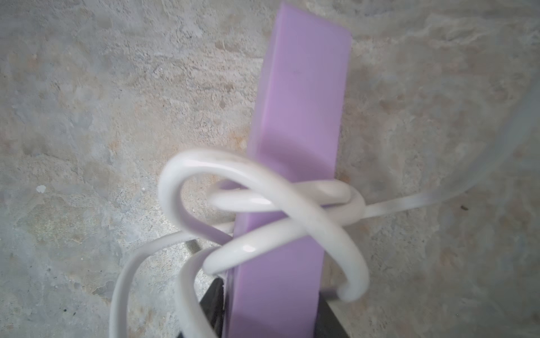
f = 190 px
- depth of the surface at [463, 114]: 13.2 centimetres.
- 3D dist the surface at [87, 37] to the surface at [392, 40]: 26.7 centimetres.
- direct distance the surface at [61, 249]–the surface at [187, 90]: 16.2 centimetres.
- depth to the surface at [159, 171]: 15.4 centimetres.
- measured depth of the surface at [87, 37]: 17.8 centimetres.
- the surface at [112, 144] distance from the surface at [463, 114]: 27.1 centimetres.
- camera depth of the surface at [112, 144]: 16.2 centimetres.
